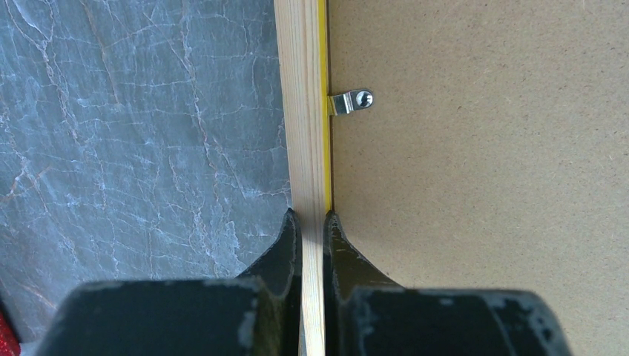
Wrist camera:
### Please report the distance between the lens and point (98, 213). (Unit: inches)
8.5 inches

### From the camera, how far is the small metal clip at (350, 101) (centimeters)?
12.3 centimeters

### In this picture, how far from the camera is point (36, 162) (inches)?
8.2 inches

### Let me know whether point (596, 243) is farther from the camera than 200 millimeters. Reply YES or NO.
NO

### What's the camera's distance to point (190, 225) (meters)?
0.196 meters

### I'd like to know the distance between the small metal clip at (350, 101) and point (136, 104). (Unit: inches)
4.5 inches

